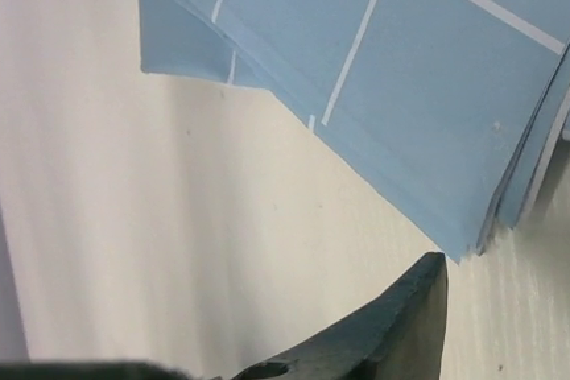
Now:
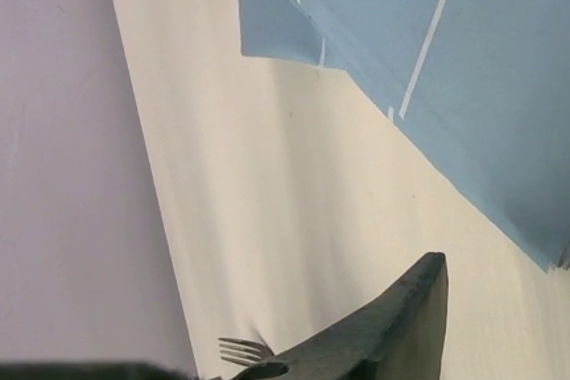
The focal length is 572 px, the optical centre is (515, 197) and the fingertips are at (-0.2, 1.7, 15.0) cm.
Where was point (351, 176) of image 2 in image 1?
[255, 192]
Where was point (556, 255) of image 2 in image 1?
[470, 245]
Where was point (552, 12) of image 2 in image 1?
[470, 24]
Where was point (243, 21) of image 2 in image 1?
[144, 38]
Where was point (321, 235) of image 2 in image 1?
[216, 256]
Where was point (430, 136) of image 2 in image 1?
[352, 141]
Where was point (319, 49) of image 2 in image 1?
[229, 67]
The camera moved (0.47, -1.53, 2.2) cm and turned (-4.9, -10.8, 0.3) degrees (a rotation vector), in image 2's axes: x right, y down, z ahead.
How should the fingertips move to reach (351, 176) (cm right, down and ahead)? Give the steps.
Match in image 1: (255, 192)
Lens distortion: small
Without the rotation = (255, 192) rotated by (4.9, 10.8, -0.3) degrees = (375, 146)
Shift in y = 146 − 176 = -30 px
Pixels from centre = 146 − 197 = -51 px
Depth = (focal length × move down − pixels from centre × move ahead) / shift = (572 × (-1.53) − (-51) × 2.2) / (-30) = (-875.16 − (-112.2)) / (-30) = -762.96 / (-30) = 25.4 cm
Right of the camera = (x − centre x) × depth / focal length = (351 − 515) × 25.4 / 572 = -7.3 cm
Down from the camera = (y − centre y) × depth / focal length = (176 − 197) × 25.4 / 572 = -0.9 cm
From the fingertips = (right, down, depth) − fingertips = (-7.3, -0.9, 25.4) − (-0.2, 1.7, 15.0) = (-7.1, -2.6, 10.4) cm
Would closing now pinch that exact spot? no
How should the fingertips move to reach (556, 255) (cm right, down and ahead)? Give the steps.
Match in image 1: (470, 245)
Lens distortion: small
Without the rotation = (470, 245) rotated by (4.9, 10.8, -0.3) degrees = (578, 196)
Shift in y = 196 − 255 = -59 px
Pixels from centre = 196 − 197 = -1 px
Depth = (focal length × move down − pixels from centre × move ahead) / shift = (572 × (-1.53) − (-1) × 2.2) / (-59) = (-875.16 − (-2.2)) / (-59) = -872.96 / (-59) = 14.8 cm
Right of the camera = (x − centre x) × depth / focal length = (556 − 515) × 14.8 / 572 = 1.1 cm
Down from the camera = (y − centre y) × depth / focal length = (255 − 197) × 14.8 / 572 = 1.5 cm
From the fingertips = (right, down, depth) − fingertips = (1.1, 1.5, 14.8) − (-0.2, 1.7, 15.0) = (1.3, -0.2, -0.2) cm
Would closing now pinch that exact spot? yes
